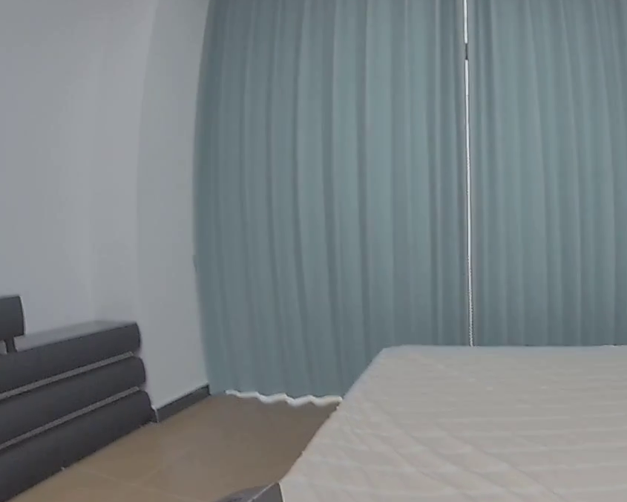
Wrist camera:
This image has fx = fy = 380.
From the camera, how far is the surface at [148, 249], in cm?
217.0cm
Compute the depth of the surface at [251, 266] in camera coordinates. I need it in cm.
234.2cm
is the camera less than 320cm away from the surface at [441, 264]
yes
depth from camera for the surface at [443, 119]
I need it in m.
1.904m
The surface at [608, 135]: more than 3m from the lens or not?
no
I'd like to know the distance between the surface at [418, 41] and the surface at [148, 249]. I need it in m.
1.825m
